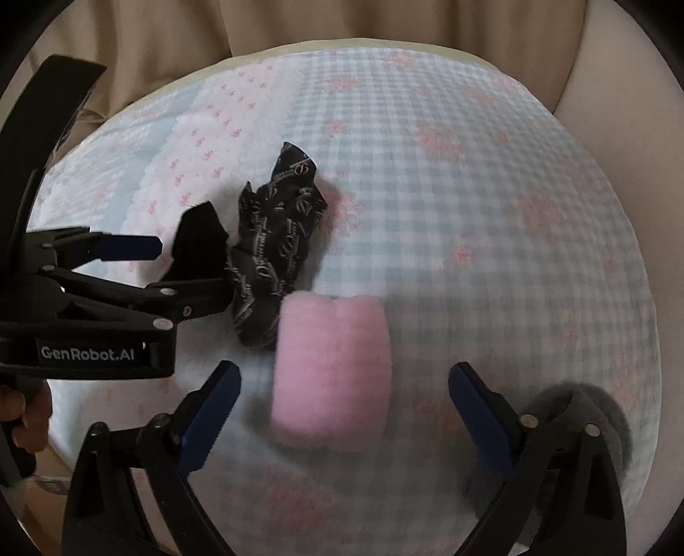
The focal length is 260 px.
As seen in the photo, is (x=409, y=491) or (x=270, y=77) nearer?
(x=409, y=491)

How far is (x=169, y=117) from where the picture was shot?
0.900 feet

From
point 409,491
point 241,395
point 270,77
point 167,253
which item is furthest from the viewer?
point 270,77

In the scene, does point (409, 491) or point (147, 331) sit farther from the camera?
point (409, 491)

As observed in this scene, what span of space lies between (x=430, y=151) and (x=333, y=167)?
0.276ft

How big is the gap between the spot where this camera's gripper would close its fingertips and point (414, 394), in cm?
4.3

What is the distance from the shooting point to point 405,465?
117 millimetres

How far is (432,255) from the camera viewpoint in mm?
157

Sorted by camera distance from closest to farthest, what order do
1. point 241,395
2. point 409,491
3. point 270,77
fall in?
point 409,491, point 241,395, point 270,77

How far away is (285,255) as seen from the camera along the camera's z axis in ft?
0.438

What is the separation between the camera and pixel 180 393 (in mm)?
143

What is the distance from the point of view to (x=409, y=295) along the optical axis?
0.492ft

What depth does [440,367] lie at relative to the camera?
13.4 cm

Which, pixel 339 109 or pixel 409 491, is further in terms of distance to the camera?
pixel 339 109

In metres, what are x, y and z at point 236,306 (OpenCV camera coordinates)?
(-0.055, 0.008, 0.130)

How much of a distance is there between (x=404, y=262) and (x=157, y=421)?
150 millimetres

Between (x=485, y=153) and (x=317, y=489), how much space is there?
286mm

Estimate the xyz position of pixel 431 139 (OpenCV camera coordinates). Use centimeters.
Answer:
(8.0, -13.5, 19.6)

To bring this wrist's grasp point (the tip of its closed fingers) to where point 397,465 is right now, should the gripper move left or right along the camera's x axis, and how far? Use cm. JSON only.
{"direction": "right", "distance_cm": 2.9}

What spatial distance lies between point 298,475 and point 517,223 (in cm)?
22.3

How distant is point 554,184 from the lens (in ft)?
0.557

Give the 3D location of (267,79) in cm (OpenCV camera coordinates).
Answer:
(-10.6, -30.2, 27.1)

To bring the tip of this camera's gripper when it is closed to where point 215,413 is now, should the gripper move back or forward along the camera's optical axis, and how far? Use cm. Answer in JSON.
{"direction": "back", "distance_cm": 4.7}

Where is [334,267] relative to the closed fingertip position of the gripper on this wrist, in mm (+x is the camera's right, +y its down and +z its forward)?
(-6, -51, 32)

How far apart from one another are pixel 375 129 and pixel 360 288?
156mm

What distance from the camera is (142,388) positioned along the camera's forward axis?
14.5 cm

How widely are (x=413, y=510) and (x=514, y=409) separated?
83mm
